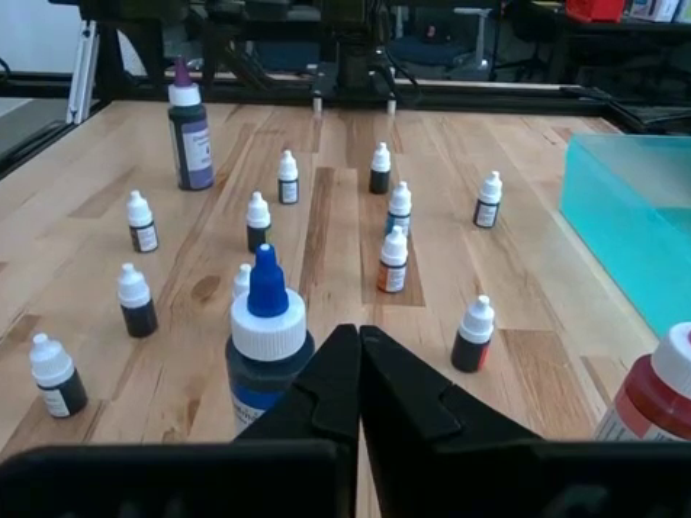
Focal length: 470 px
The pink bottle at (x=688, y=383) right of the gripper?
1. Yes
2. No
1.
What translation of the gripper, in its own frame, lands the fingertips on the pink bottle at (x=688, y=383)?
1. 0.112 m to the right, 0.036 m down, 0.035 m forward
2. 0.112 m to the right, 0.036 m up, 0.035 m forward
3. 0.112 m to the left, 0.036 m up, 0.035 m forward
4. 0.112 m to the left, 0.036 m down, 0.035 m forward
1.
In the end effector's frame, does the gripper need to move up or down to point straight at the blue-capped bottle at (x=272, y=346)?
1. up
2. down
2.
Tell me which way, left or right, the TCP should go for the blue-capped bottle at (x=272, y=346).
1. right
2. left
2.
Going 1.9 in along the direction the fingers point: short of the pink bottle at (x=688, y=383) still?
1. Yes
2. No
2.
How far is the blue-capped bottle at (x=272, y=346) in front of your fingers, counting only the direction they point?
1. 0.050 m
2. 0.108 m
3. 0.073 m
1.
